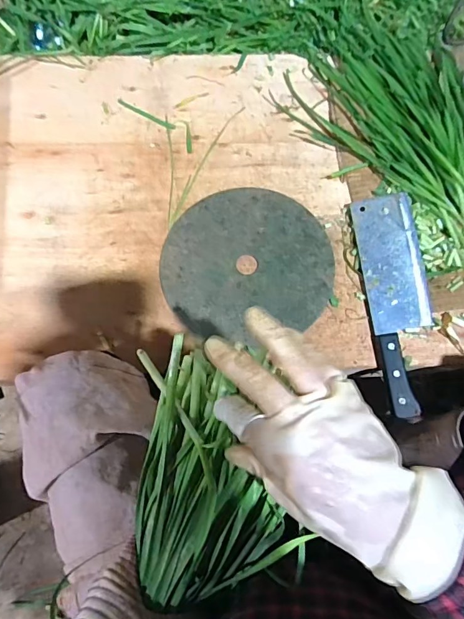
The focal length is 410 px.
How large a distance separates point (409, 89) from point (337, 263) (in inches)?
9.82

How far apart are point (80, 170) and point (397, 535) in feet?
1.775

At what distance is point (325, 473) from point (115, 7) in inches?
25.98

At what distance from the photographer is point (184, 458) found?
1.002 feet

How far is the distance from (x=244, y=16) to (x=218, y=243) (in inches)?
16.85

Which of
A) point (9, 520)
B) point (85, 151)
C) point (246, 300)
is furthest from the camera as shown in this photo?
point (9, 520)

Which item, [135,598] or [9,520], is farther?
[9,520]

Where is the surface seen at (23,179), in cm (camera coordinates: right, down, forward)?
(-26.6, -16.3, 55.3)

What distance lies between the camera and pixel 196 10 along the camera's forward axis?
0.646 meters

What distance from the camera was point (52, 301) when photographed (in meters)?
0.501

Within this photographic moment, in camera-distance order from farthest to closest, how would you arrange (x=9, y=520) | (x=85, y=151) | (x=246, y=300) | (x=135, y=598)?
(x=9, y=520) → (x=85, y=151) → (x=246, y=300) → (x=135, y=598)

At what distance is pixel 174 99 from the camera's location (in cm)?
59.0

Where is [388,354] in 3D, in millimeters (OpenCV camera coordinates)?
(182, 54, 466)

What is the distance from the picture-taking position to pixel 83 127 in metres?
0.577

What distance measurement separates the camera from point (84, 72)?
60.2 cm

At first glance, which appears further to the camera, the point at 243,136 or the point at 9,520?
the point at 9,520

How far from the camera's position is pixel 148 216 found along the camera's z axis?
1.765 feet

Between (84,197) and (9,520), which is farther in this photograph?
(9,520)

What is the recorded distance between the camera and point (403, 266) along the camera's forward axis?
1.615 ft

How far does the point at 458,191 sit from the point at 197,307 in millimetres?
344

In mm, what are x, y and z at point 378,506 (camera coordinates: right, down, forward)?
(86, 116, 227)

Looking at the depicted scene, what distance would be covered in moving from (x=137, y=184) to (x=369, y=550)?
489 millimetres

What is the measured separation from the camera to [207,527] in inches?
11.59
